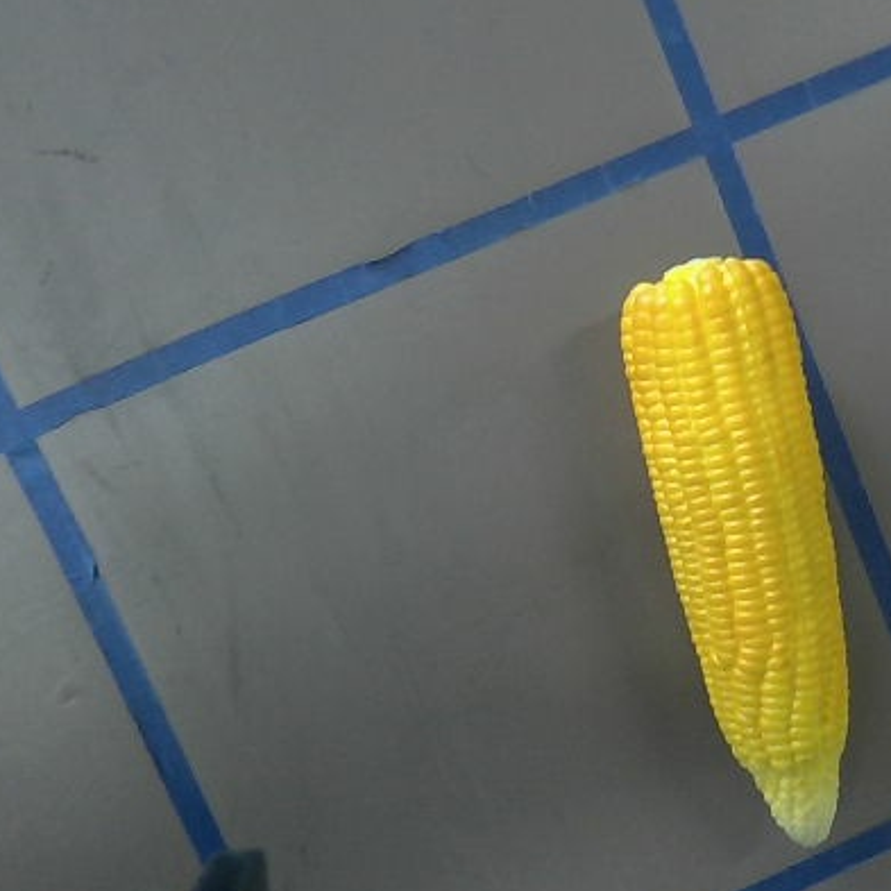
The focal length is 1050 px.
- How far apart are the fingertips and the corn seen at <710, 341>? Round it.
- I estimate 18cm.
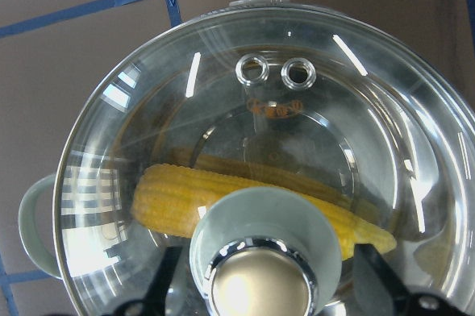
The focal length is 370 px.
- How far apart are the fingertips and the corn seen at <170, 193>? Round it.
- I estimate 10cm.
